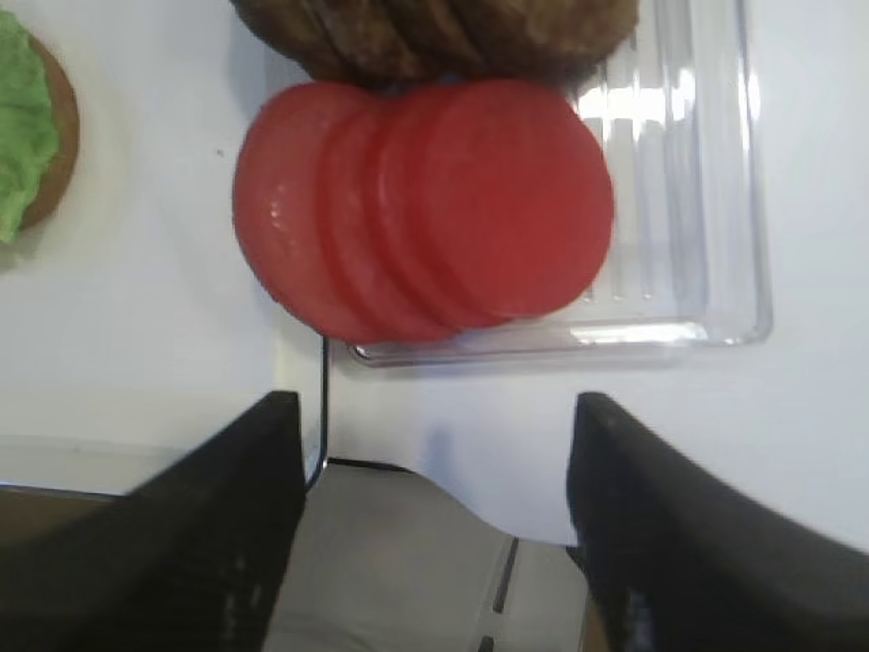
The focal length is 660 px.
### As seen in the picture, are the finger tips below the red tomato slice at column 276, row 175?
Yes.

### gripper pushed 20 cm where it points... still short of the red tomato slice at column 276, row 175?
No.

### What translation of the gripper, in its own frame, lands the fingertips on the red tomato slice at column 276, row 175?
Left: 4.5 cm, then up: 3.3 cm, then forward: 8.7 cm.

